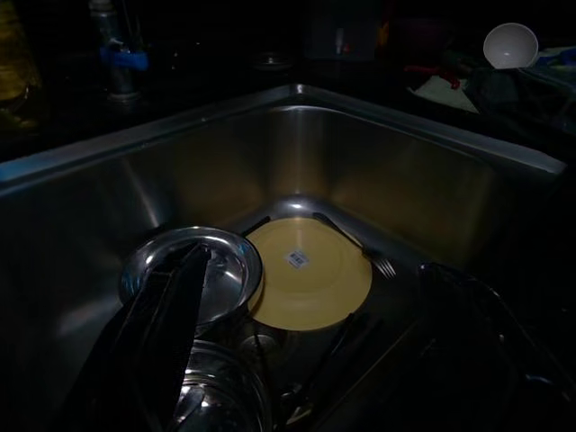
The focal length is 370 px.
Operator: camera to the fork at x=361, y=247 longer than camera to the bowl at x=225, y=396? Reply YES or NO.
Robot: YES
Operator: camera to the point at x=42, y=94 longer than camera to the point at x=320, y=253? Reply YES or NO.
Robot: NO
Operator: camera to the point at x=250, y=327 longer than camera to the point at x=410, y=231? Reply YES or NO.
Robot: NO
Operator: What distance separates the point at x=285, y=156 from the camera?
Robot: 54.7 centimeters or so.
